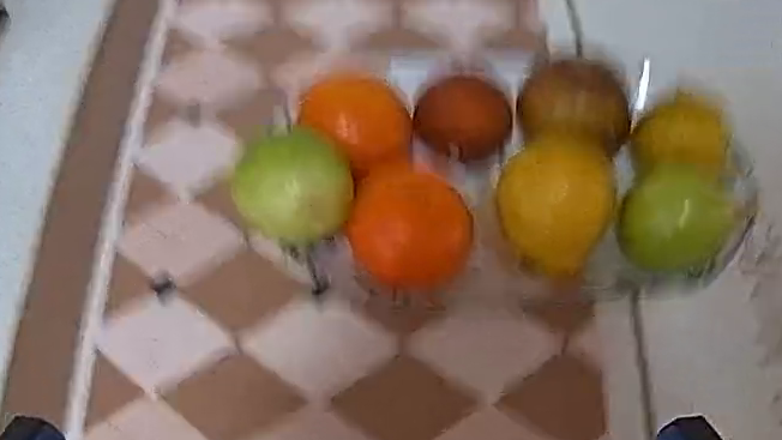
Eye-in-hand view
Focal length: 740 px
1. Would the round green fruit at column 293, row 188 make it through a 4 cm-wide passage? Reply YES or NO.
NO
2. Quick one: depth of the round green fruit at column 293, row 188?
32.3 cm
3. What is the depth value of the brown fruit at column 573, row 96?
36.6 cm
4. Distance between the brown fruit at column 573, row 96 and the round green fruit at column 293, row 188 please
15.5 cm
